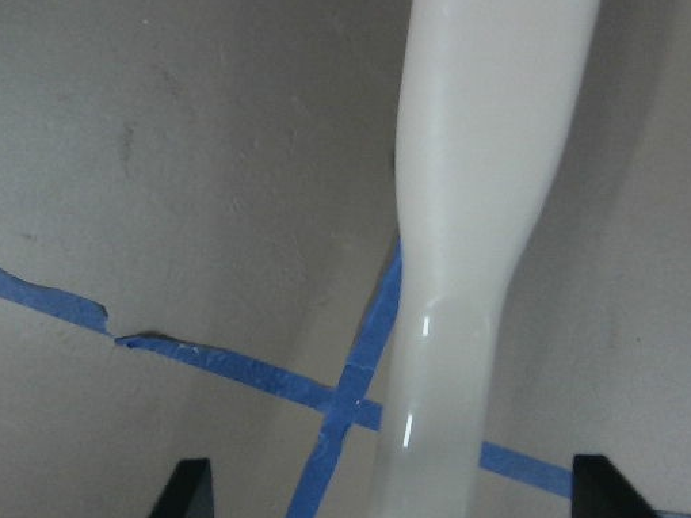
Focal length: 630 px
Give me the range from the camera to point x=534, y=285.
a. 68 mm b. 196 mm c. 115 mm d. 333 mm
b
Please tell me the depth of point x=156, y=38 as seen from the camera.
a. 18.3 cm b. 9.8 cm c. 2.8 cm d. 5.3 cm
a
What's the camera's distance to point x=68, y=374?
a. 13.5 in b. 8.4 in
b
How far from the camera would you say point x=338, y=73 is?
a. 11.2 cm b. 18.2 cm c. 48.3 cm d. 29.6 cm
b
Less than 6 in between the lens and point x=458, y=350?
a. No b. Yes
a
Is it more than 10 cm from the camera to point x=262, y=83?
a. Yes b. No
a
